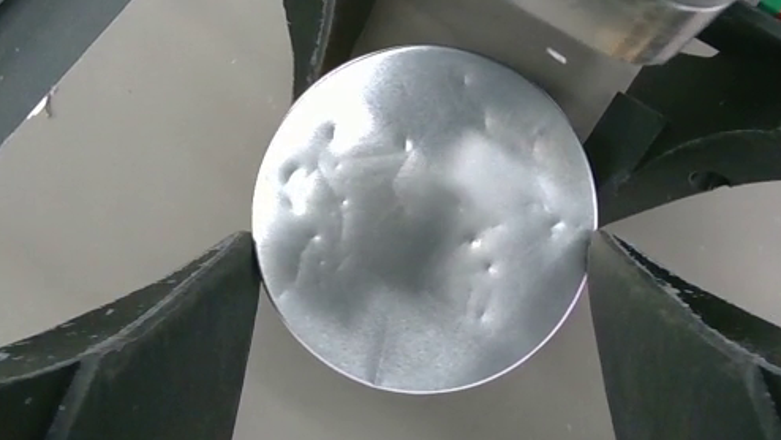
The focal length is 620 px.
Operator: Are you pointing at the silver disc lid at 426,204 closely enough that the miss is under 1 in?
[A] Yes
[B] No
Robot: A
